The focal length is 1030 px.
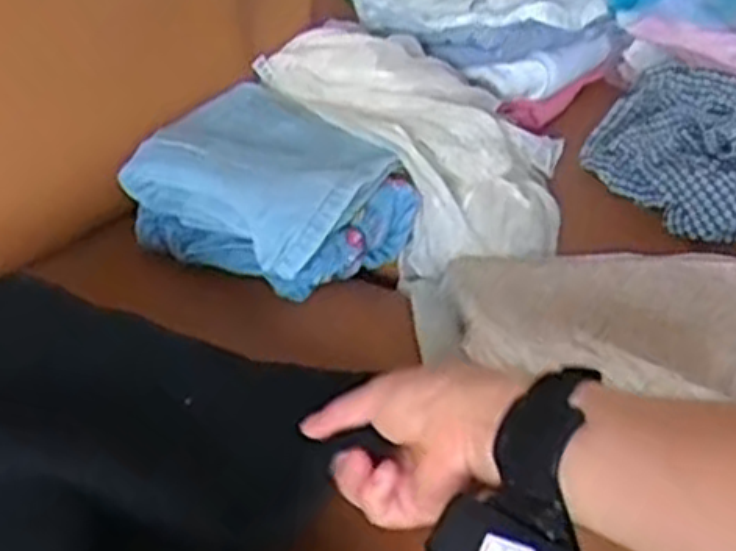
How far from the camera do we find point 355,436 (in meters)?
0.53

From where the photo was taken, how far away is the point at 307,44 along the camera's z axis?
3.007 feet

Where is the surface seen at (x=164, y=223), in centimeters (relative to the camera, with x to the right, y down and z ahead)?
(-15.7, -4.0, 79.9)

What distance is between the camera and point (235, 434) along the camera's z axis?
23.13 inches

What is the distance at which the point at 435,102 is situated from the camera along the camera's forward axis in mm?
860

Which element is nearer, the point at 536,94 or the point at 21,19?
the point at 21,19

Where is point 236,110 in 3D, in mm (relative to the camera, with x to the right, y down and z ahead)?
(-107, -135, 836)

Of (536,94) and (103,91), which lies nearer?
(103,91)

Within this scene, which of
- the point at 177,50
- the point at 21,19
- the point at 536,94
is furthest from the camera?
the point at 536,94

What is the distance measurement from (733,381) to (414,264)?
246mm

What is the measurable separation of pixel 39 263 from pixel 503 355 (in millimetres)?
405

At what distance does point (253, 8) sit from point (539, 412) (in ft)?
1.92

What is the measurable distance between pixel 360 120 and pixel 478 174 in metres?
0.11

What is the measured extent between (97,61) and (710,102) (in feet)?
1.62

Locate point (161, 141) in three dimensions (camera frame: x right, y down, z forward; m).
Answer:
(-0.157, -0.102, 0.784)

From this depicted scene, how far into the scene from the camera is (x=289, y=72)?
0.91 meters

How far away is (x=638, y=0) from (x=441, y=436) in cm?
64.9

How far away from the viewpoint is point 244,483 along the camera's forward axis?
1.854 ft

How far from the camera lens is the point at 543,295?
70.2 cm

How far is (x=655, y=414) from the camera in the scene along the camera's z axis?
42.6 centimetres

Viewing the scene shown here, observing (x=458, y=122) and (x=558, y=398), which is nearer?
(x=558, y=398)

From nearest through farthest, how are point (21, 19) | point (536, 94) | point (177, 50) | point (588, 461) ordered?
point (588, 461) → point (21, 19) → point (177, 50) → point (536, 94)

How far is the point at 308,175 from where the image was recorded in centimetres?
74.9
